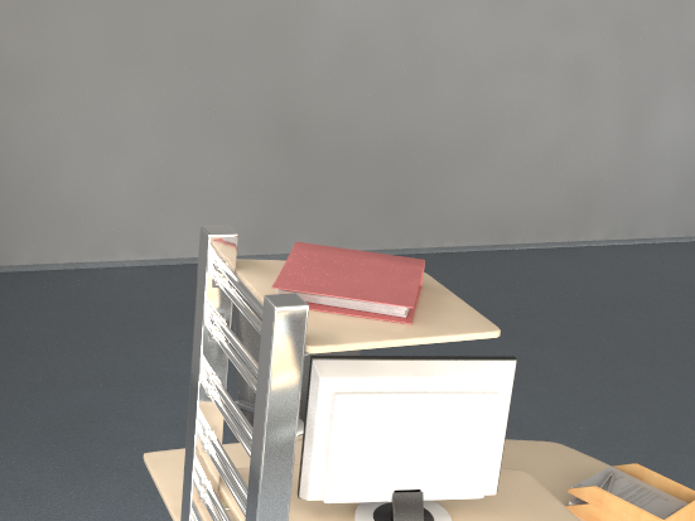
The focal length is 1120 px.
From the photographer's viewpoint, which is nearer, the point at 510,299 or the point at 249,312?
the point at 249,312

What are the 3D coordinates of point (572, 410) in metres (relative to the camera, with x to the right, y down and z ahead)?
(1.13, 0.75, 5.61)

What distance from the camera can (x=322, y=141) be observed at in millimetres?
7254

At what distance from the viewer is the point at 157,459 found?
333 cm

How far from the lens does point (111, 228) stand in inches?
272

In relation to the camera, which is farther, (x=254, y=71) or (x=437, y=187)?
(x=437, y=187)

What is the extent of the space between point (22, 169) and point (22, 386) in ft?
5.59

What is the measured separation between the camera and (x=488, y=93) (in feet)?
25.0

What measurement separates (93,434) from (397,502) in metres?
2.50

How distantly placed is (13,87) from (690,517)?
464cm

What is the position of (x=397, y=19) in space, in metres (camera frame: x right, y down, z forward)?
(0.33, -1.56, 7.17)

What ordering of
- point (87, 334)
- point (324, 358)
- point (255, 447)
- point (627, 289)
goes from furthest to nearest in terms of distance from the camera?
point (627, 289), point (87, 334), point (324, 358), point (255, 447)

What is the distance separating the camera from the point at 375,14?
710 centimetres

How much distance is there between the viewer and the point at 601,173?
27.0 ft

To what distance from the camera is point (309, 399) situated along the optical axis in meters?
2.71

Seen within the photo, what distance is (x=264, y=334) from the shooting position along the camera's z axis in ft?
7.68

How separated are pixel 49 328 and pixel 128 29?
5.90 feet

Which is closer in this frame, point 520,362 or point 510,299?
point 520,362

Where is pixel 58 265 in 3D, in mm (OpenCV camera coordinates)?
(-1721, 26, 6825)

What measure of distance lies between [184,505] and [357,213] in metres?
4.70

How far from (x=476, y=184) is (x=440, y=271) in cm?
76

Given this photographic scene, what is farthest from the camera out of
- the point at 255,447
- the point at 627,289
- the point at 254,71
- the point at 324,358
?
the point at 627,289

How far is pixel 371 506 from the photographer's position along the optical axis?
2859 millimetres
